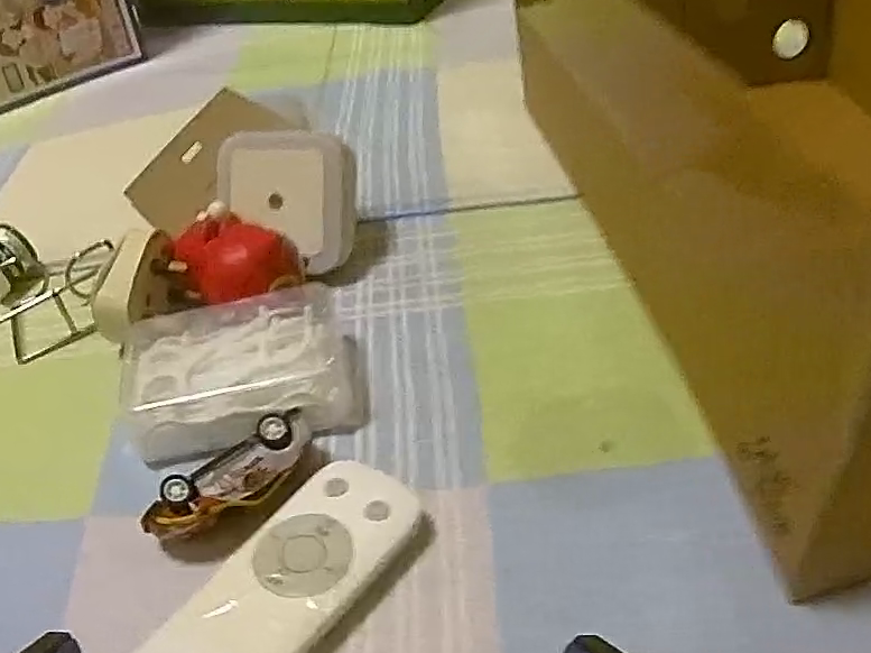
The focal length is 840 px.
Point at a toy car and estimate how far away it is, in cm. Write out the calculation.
Position in the image: (225, 489)
Endpoints: (146, 532), (311, 430)
Span in the image = √((311 - 146)² + (532 - 430)²) = 194 px
Actual span ≈ 6.5 cm
Depth = focal length × actual span / span in the image = 840 × 6.5 / 194 = 28.1 cm
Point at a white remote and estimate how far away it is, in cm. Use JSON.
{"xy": [270, 613], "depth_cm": 24.5}
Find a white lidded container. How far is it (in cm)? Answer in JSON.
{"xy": [285, 198], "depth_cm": 36.2}
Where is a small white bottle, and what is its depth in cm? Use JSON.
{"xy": [5, 259], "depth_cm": 41.2}
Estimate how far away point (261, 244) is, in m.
0.326
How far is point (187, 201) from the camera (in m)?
0.417
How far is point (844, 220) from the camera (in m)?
0.150
